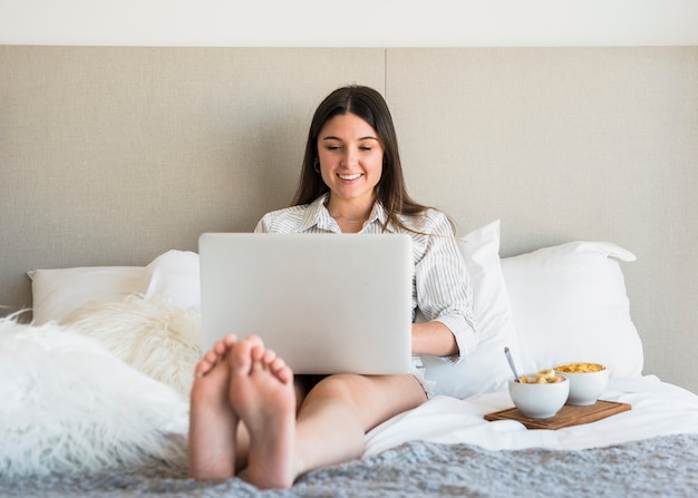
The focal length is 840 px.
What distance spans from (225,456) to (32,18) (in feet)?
6.05

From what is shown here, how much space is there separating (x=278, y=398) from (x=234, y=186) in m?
1.41

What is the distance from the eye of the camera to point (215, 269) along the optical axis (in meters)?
1.60

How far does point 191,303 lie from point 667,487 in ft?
4.36

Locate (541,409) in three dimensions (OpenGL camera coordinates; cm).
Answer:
(41, -34, -179)

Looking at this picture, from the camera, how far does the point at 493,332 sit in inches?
90.4

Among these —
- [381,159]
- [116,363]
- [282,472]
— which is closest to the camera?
[282,472]

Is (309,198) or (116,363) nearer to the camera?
(116,363)

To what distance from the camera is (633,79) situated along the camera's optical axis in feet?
8.79

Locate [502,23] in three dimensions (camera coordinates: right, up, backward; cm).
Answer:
(49, 73, -271)

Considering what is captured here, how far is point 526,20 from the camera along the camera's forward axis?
2.72 metres

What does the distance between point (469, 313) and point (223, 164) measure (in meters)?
0.96

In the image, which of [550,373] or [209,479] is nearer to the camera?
[209,479]

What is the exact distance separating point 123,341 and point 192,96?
1.02 metres

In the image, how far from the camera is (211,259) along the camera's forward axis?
1602 mm

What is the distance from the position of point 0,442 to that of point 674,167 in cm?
215

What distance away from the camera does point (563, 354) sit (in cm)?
232

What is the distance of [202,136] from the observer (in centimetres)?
265

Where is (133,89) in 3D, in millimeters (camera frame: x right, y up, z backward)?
(-674, 498, -2631)

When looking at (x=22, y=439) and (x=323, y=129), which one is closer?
(x=22, y=439)

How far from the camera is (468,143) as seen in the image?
267 centimetres

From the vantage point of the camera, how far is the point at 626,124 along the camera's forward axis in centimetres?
268

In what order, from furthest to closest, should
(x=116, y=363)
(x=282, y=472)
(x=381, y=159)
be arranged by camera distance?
(x=381, y=159)
(x=116, y=363)
(x=282, y=472)
